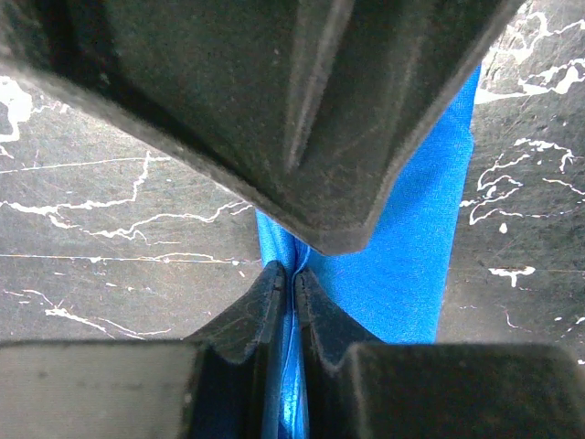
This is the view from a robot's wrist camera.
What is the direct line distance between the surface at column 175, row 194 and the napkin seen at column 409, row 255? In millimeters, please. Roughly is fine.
88

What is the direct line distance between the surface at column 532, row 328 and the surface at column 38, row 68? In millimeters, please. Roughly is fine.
179

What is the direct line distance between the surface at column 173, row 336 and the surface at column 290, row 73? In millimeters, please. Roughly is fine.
144

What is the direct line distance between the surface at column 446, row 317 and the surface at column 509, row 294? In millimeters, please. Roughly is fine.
26

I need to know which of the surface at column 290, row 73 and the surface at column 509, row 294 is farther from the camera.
surface at column 509, row 294

